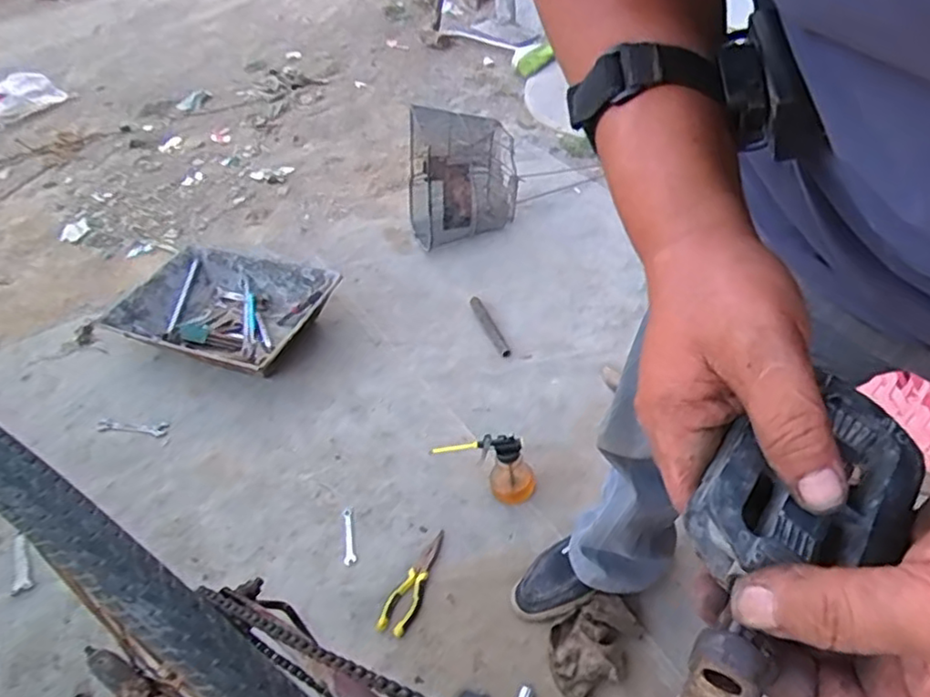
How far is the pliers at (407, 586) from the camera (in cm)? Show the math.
Edge pixels: (439, 531), (386, 629)
Real span across the line of sight ≈ 18.4 cm
Span in the image = √((439 - 386)² + (629 - 531)²) = 111 px
Focal length ≈ 640 px
Distance = focal length × real span / span in the image = 640 × 18.4 / 111 = 106.1 cm
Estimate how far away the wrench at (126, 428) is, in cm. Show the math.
Edge pixels: (96, 427), (168, 430)
Real span across the line of sight ≈ 15.2 cm
Span in the image = √((168 - 96)² + (430 - 427)²) = 72 px
Distance = focal length × real span / span in the image = 640 × 15.2 / 72 = 135.1 cm
